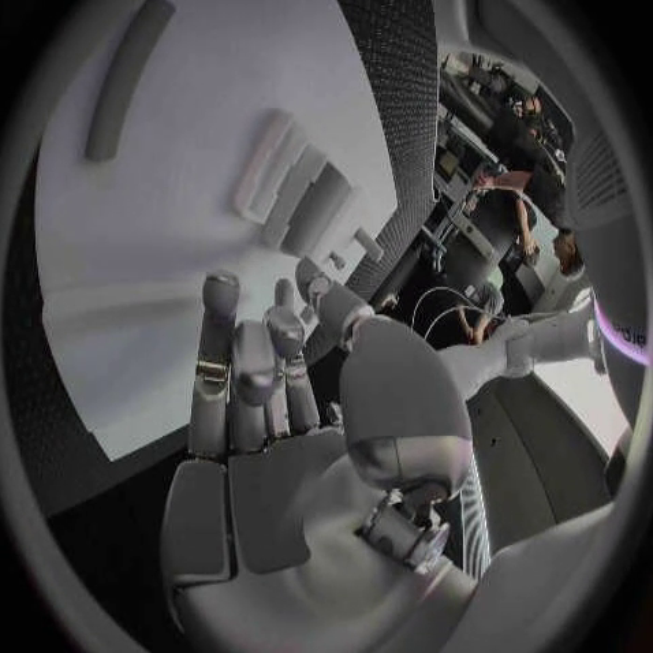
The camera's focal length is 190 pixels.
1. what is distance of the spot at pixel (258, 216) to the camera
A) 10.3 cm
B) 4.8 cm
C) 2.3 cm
A
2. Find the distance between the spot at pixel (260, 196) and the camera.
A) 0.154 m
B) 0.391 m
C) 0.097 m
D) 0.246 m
C
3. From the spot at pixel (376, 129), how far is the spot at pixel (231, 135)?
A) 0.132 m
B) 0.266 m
A
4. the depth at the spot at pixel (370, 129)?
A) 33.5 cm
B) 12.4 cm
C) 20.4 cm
B
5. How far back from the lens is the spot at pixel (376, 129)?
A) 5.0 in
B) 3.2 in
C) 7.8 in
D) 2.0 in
A
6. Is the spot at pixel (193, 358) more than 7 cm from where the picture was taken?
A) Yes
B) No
A
